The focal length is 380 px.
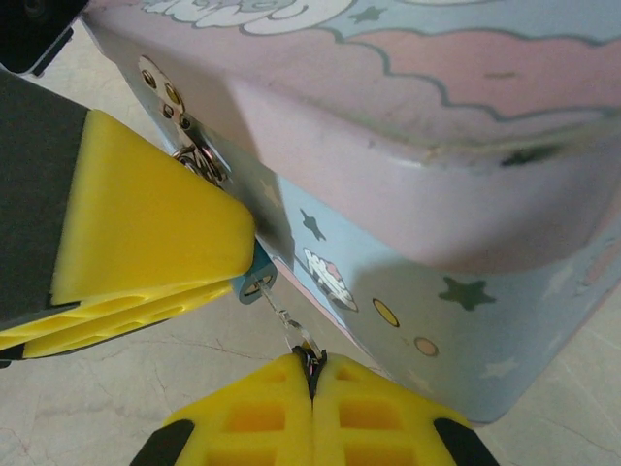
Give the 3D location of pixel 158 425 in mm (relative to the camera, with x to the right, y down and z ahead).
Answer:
(-73, 95, 189)

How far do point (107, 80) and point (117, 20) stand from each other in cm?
32.9

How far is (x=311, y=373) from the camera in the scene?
8.1cm

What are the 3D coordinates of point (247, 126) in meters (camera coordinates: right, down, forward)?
(-0.010, -0.019, 0.066)

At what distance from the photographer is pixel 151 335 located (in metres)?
0.21

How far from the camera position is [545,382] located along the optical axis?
12.5 cm

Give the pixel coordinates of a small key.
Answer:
(291, 325)

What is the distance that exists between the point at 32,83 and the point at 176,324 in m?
0.16

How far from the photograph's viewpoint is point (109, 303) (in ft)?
0.25

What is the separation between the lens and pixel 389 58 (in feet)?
0.16

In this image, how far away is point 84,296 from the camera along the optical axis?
6.0 centimetres

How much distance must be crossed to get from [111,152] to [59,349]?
0.211 feet

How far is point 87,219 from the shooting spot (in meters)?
0.06

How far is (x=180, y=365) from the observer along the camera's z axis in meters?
0.20

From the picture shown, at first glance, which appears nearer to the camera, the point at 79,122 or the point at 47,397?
the point at 79,122

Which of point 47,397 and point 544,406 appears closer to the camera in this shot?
point 544,406

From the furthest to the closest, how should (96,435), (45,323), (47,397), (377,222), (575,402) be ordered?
(47,397), (96,435), (575,402), (45,323), (377,222)

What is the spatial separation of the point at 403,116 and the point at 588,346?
12.5 cm
